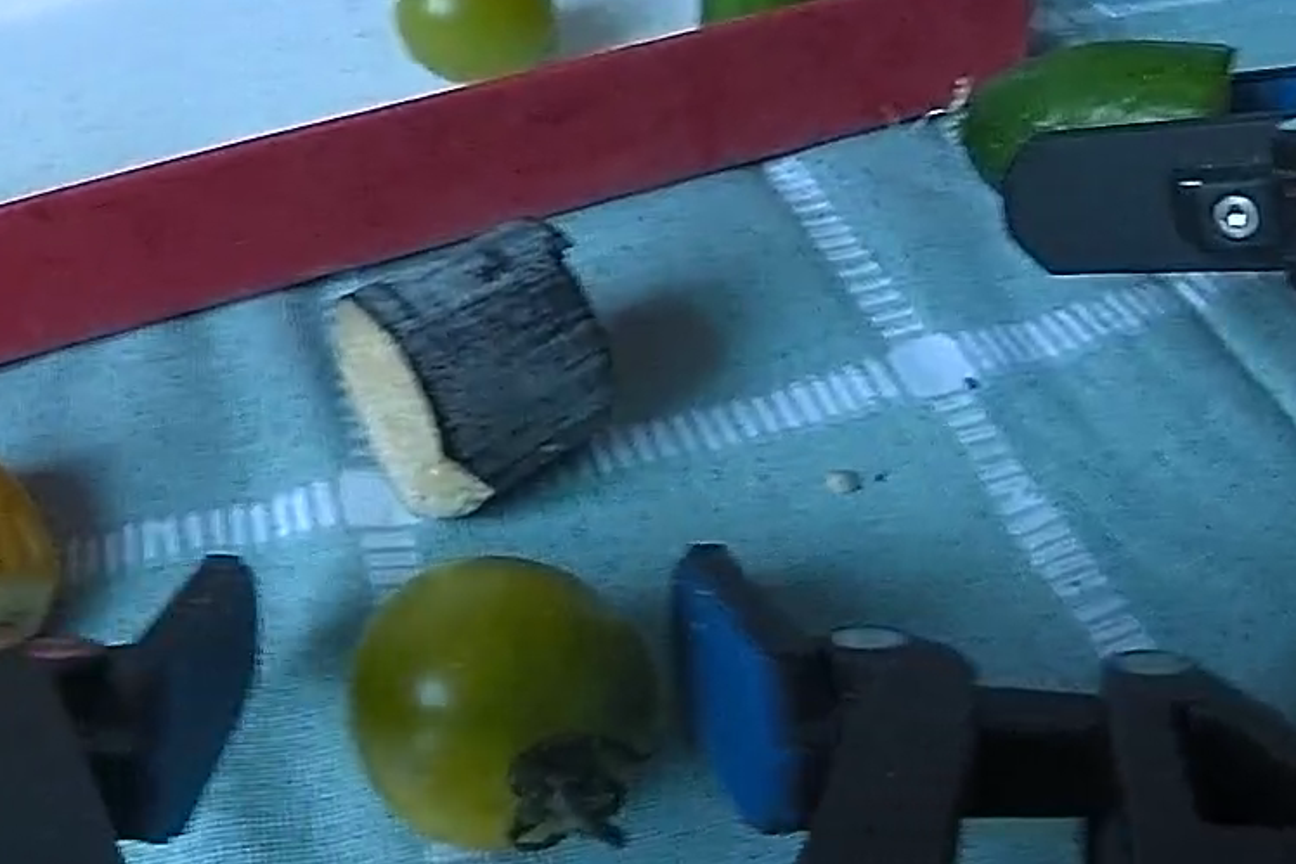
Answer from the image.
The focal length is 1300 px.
If the robot kept only the right half of the image, would the part of the checked cloth located at x=1173, y=509 still be visible?
Yes
Which half of the frame is the worse place to drop a tool that must not touch the part of the checked cloth located at x=1173, y=509, right or left?
Right
